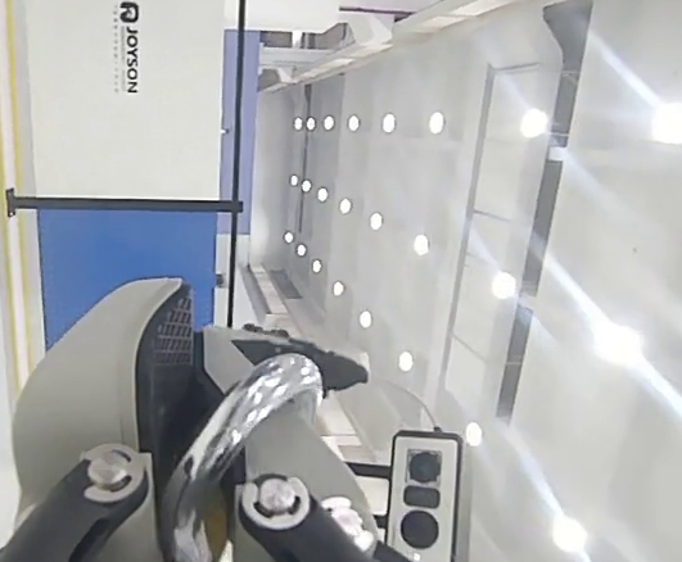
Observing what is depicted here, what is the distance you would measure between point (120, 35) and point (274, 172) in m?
8.31

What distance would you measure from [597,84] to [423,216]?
2.92 metres

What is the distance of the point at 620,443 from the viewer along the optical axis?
7.69 meters

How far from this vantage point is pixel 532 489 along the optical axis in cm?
845.6

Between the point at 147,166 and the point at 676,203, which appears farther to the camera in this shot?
the point at 676,203

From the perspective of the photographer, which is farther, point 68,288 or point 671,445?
point 671,445

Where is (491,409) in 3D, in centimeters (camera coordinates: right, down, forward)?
(209.4, 182.7, 907.5)

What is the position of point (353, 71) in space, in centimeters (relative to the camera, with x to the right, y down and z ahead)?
(19.3, -374.6, 1170.4)

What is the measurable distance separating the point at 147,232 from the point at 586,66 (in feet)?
22.96

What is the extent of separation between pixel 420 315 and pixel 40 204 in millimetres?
7589

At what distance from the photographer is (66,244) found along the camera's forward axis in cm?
316.7

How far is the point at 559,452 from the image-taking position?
8266 millimetres

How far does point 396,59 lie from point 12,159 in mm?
8865

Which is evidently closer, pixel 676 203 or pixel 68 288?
pixel 68 288

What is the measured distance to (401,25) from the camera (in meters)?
10.00

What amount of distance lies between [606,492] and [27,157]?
739.7 cm

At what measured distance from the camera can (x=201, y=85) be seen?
10.167 ft

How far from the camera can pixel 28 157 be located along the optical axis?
3.02 metres

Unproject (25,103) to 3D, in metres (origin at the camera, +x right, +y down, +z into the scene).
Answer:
(-1.574, -0.916, 2.944)

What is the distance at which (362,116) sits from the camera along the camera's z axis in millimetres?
11502

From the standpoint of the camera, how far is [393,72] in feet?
36.03
